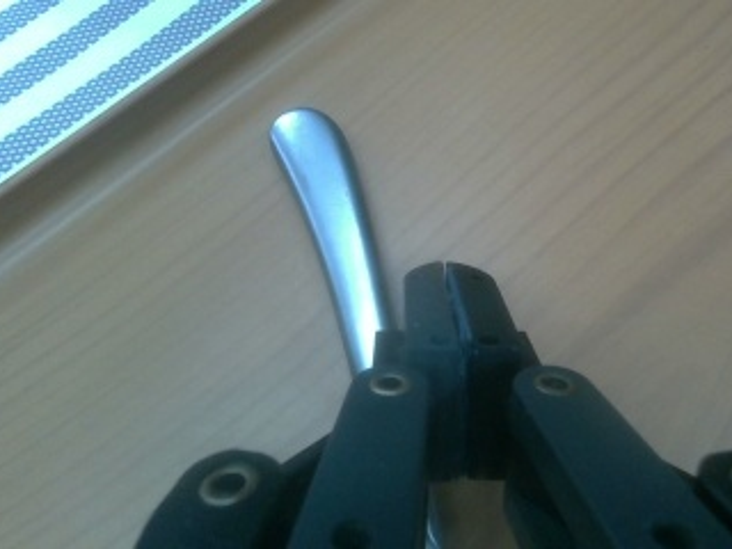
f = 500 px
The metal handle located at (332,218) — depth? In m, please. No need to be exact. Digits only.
0.12
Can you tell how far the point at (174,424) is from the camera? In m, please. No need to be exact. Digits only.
0.11
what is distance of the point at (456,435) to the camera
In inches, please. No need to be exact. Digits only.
3
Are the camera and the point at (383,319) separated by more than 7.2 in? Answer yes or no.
No.
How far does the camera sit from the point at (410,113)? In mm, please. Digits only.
136
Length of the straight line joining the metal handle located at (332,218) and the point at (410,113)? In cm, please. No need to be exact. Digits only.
4
